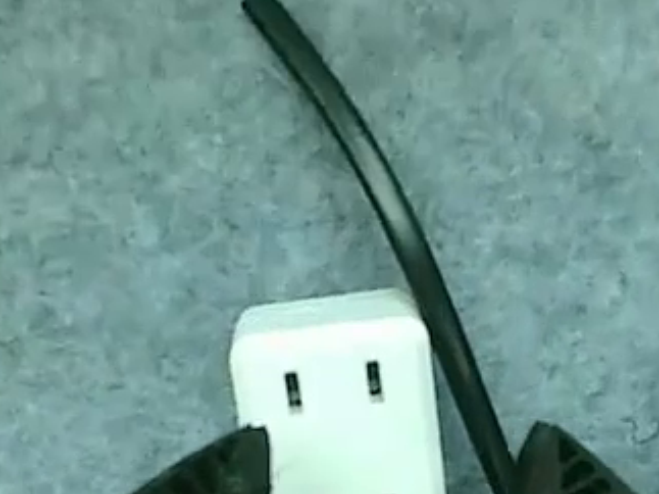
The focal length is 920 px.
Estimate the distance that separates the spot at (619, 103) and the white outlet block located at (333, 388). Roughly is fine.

approx 7 cm

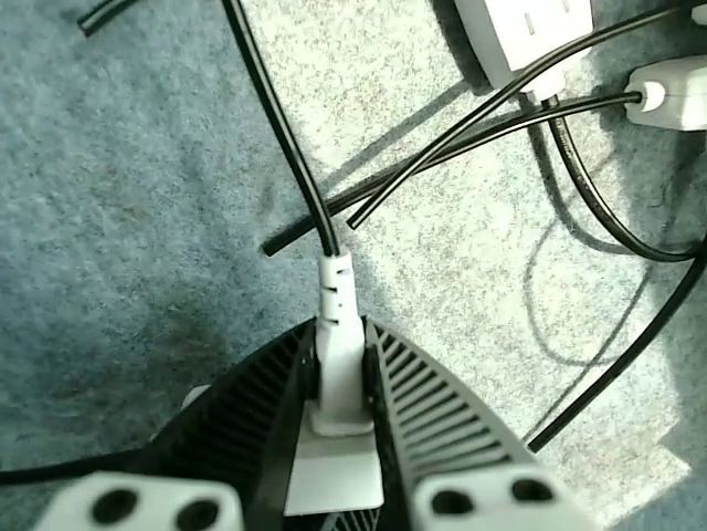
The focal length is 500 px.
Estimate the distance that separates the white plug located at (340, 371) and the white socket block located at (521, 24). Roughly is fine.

approx 11 cm

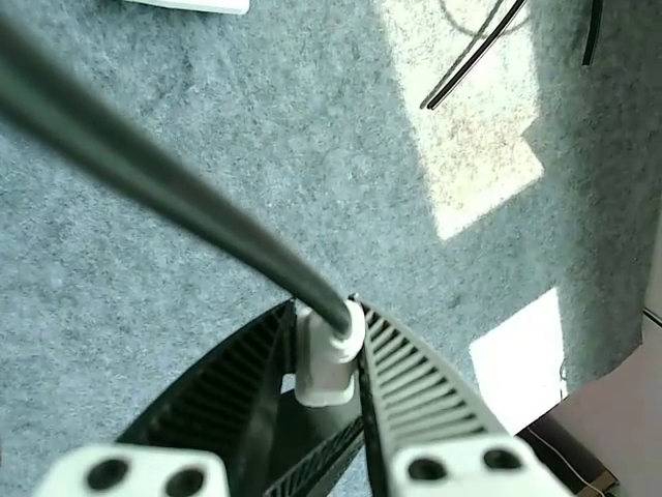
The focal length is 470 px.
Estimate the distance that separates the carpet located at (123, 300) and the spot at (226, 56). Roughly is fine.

approx 14 cm

